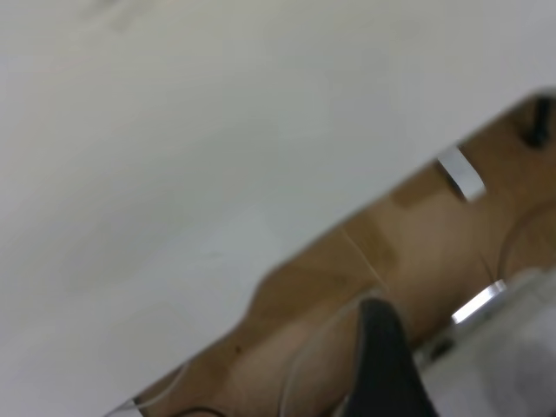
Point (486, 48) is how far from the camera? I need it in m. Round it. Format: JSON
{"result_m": 0.53}
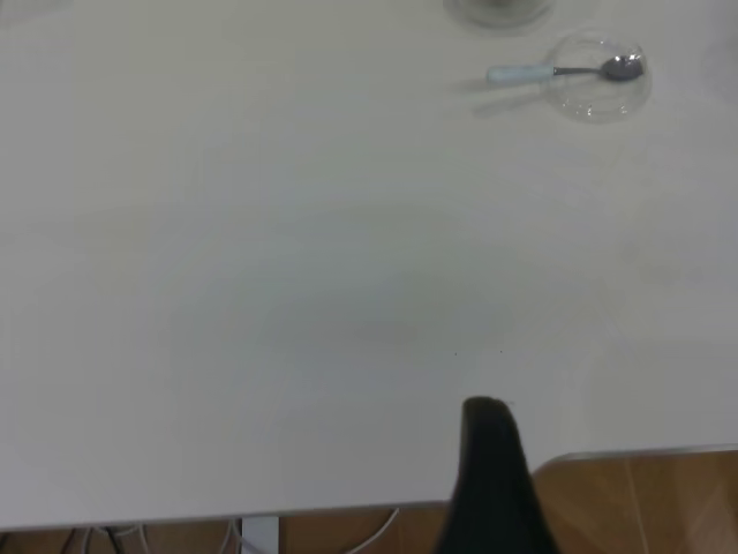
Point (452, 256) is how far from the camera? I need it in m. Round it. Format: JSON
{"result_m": 0.52}
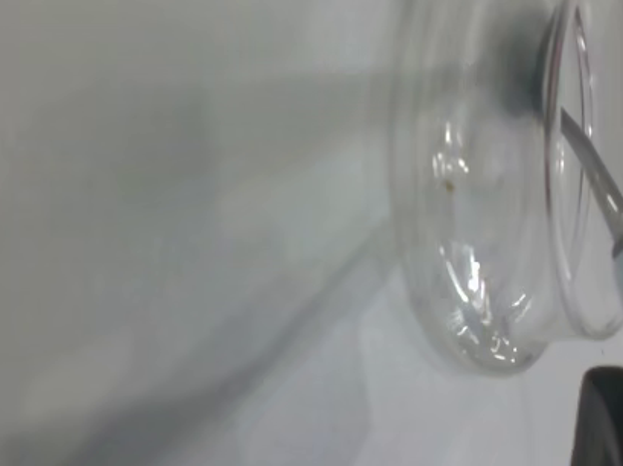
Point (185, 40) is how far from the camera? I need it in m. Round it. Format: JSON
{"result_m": 0.11}
